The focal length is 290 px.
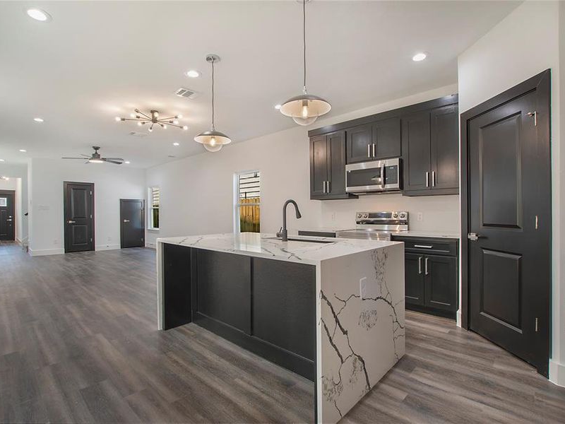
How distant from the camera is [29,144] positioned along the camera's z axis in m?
6.52

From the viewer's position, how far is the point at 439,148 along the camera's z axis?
3549 millimetres

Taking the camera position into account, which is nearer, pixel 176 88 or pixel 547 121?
pixel 547 121

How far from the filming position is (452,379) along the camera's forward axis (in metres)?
2.09

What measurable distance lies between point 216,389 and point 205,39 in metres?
2.89

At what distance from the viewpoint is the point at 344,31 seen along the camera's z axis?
259 centimetres

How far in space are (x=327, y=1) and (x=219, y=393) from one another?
294cm

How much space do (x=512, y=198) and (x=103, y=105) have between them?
16.9 feet

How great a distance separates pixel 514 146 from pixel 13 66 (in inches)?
195

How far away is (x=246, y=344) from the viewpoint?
2.53 meters

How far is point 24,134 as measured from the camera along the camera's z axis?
225 inches

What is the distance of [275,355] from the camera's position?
2296mm

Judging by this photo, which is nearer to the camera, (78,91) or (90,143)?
(78,91)

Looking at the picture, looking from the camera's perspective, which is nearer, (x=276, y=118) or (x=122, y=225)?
(x=276, y=118)

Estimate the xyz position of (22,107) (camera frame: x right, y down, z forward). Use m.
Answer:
(-3.90, -1.56, 4.27)

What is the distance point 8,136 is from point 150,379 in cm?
664

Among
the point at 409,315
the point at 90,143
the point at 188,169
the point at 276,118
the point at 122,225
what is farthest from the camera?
the point at 122,225

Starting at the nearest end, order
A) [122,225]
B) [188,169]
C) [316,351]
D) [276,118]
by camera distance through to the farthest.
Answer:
1. [316,351]
2. [276,118]
3. [188,169]
4. [122,225]

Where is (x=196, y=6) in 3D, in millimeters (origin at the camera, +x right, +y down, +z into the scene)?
(-671, -1599, 2248)

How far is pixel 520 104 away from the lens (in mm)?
2359

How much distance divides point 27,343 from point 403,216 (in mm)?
4515

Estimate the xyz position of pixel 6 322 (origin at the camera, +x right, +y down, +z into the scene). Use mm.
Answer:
(-3062, 1224, 3149)

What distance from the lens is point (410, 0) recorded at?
2256 mm
